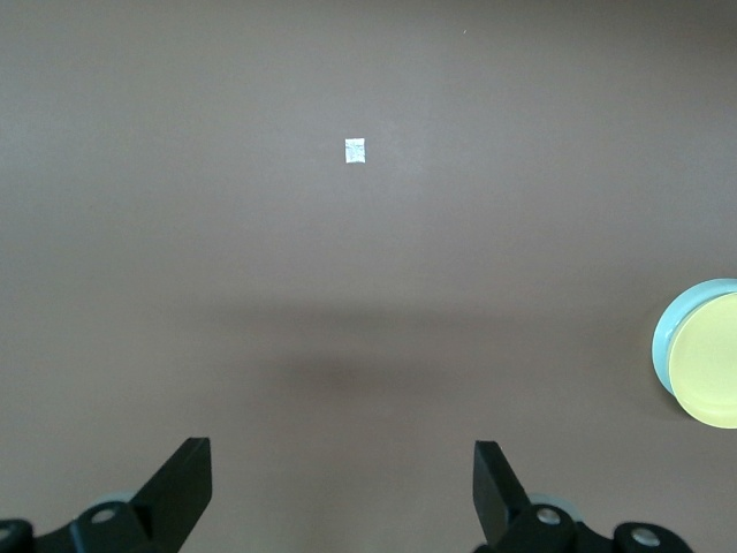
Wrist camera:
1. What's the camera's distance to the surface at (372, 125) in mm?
~550 mm.
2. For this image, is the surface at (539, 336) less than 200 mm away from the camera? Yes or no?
No.
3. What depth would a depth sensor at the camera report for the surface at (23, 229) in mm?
~567 mm.
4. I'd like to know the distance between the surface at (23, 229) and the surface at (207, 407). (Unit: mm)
~328 mm.
